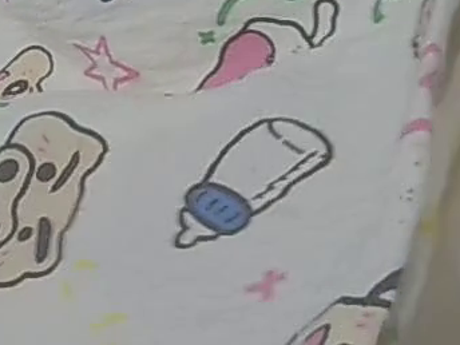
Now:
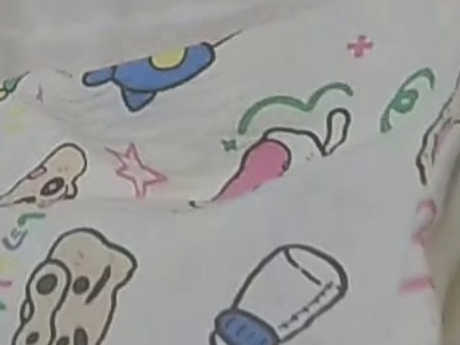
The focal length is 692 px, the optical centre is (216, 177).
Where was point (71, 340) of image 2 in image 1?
[34, 230]
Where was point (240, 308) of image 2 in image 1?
[212, 180]
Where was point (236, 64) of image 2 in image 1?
out of view
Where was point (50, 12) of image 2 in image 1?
out of view
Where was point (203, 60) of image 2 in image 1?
out of view
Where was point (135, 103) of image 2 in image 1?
out of view
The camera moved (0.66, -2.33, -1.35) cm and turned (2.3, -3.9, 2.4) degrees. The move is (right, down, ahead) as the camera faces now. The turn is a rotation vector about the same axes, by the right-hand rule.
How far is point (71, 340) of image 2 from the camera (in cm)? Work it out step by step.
Same point in image 1: (34, 230)
Lens distortion: small
With the camera's turn undone = (34, 230) rotated by (-2.3, 3.9, -2.4) degrees = (86, 264)
Parallax in y = 264 - 340 = -76 px
Pixels from centre = 264 - 177 = 87 px
Depth = (focal length * move down - pixels from centre * move ahead) / parallax = (692 * (-2.33) - 87 * (-1.35)) / (-76) = (-1612.36 - (-117.45)) / (-76) = -1494.91 / (-76) = 19.7 cm
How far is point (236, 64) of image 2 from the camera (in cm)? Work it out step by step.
Same point in image 1: out of view, so can't triangulate
Estimated depth ≈ 22.1 cm
